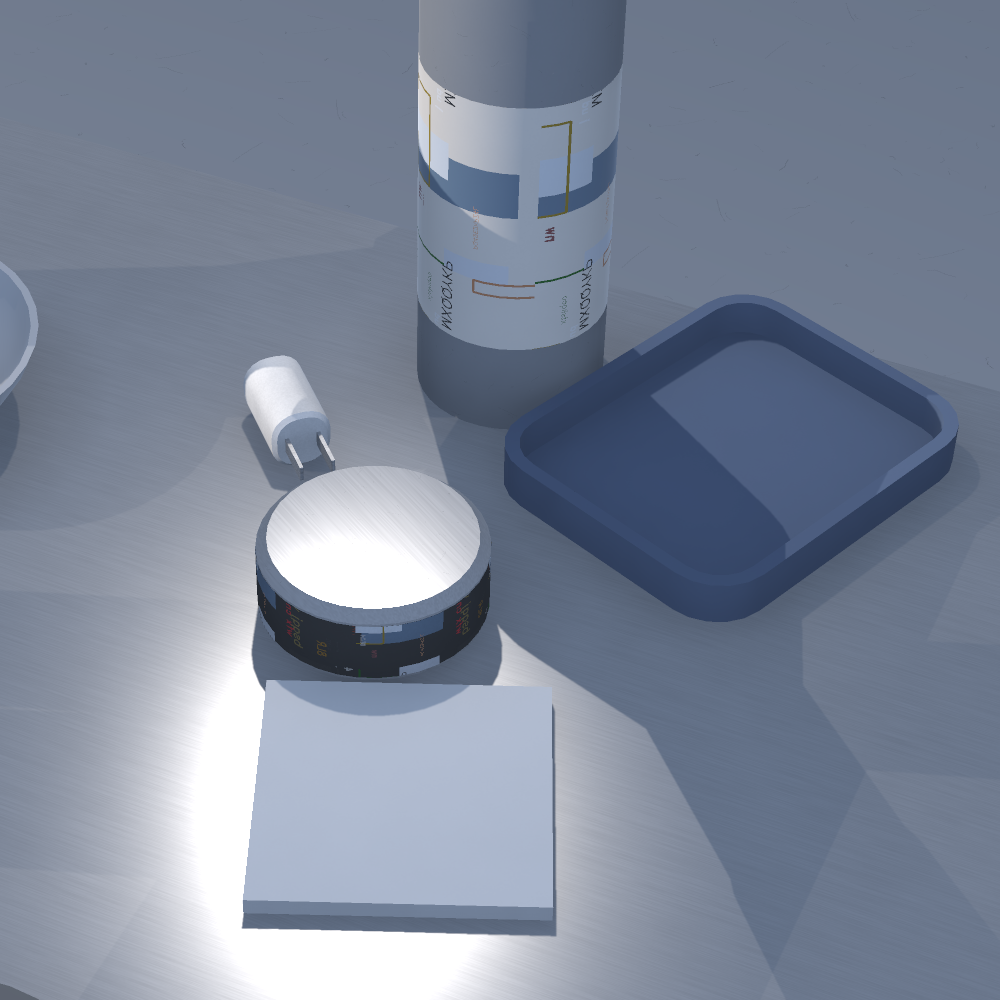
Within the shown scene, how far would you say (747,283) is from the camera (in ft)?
7.675

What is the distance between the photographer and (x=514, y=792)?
889 mm

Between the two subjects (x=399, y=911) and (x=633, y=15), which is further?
(x=633, y=15)

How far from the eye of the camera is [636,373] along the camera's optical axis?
1058mm

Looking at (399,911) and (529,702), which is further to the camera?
(529,702)

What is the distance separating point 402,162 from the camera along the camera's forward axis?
97.27 inches

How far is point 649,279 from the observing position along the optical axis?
2.340m

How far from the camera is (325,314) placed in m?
1.099

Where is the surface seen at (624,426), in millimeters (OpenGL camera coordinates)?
(49, 29, -1043)

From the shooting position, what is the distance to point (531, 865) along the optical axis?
0.865m

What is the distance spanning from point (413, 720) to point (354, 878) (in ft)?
0.244

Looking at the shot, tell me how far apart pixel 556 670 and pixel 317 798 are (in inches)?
4.25

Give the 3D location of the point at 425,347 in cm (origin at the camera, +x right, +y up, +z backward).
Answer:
(-3.0, 6.1, -104.6)

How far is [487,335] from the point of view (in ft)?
3.332

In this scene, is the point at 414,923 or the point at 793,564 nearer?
the point at 414,923

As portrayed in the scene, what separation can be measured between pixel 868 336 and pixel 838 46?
1.577 feet

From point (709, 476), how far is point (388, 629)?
169 millimetres
